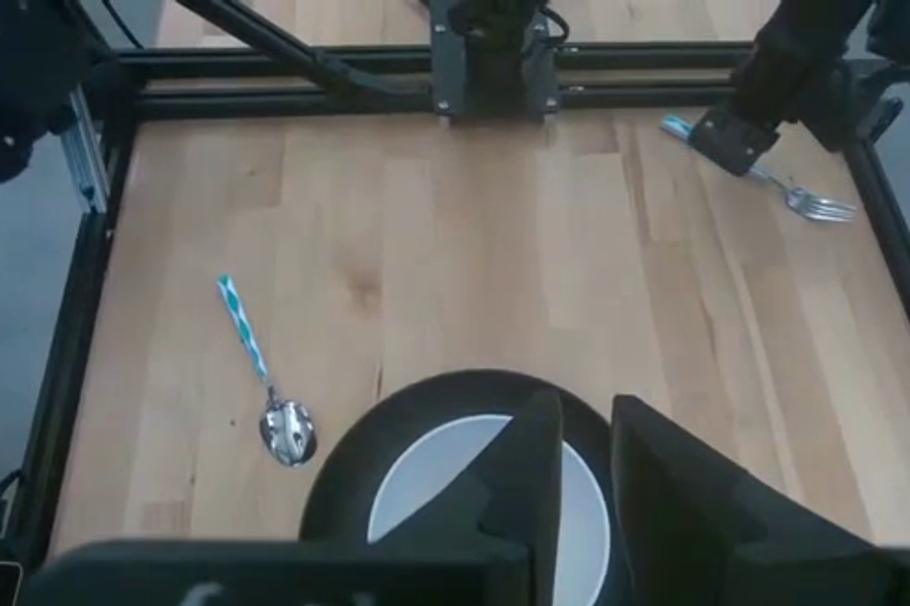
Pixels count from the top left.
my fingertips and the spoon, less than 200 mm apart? No
